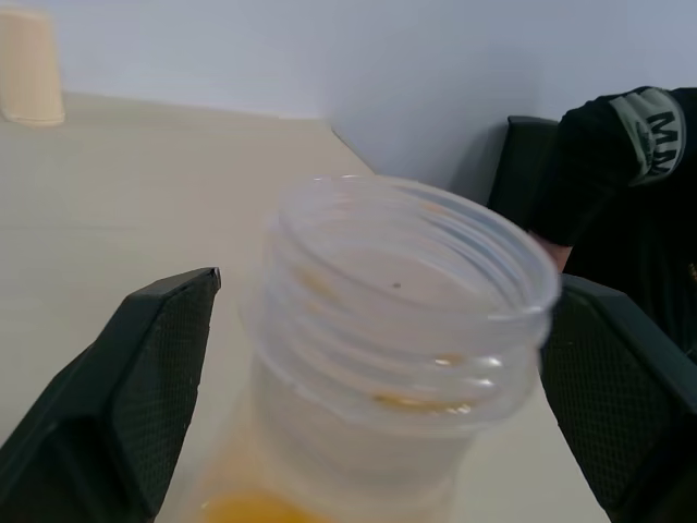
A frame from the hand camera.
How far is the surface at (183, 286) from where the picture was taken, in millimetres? 84
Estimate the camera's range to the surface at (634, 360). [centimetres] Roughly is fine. 6
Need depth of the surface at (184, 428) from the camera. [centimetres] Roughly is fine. 8
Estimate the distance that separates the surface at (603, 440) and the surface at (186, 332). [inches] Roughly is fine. 3
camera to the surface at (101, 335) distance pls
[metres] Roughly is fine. 0.07
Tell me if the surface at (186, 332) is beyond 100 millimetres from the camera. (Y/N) N
